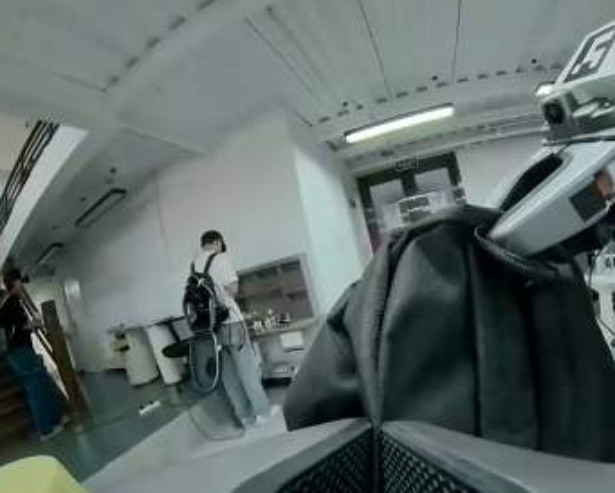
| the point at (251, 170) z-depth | 114 inches |
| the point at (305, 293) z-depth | 100 inches |
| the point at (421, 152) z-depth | 164 inches |
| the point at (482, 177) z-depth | 160 inches |
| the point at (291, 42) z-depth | 79 inches |
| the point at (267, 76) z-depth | 93 inches |
